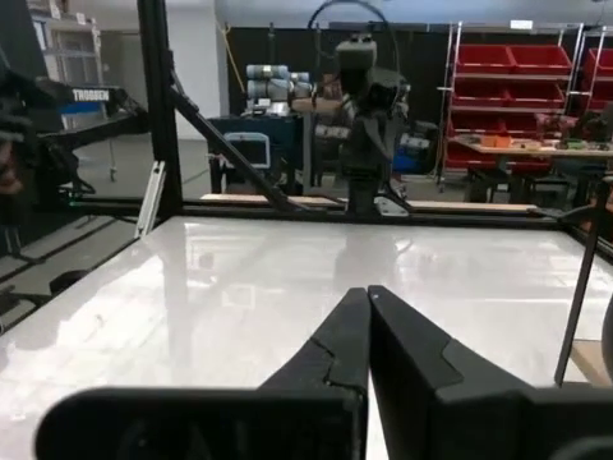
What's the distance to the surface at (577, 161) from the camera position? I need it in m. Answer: 2.825m
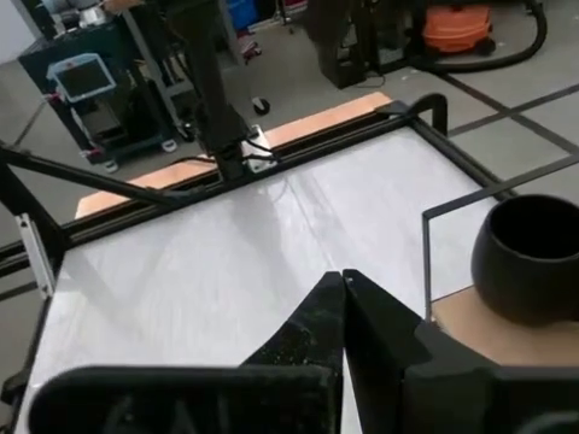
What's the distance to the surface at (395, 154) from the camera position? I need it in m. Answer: 0.725m
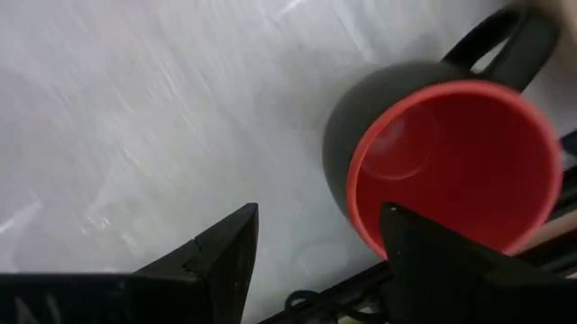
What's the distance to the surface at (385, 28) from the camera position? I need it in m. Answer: 0.202m
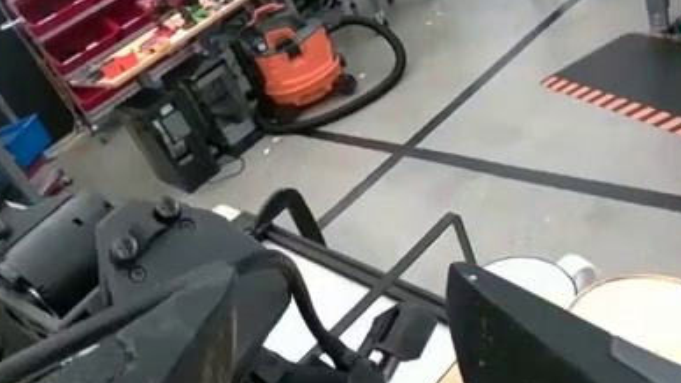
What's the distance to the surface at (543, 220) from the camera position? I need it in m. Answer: 1.937m
